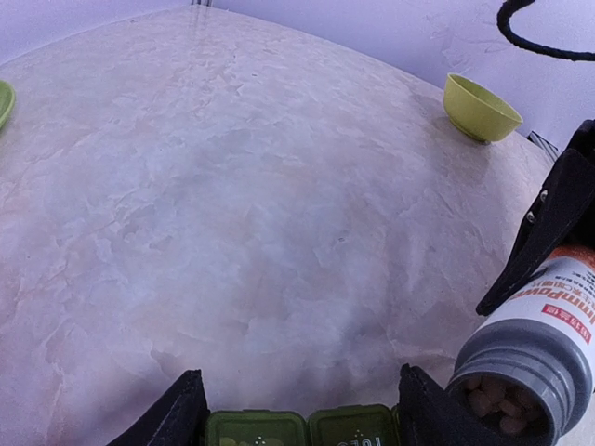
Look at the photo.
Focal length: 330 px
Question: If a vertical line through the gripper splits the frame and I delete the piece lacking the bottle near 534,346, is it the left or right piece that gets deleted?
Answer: left

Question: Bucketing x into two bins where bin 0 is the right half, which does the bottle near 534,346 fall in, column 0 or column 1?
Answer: column 0

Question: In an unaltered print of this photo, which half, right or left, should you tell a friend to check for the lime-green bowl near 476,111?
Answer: right

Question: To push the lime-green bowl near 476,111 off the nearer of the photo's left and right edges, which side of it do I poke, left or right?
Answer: left

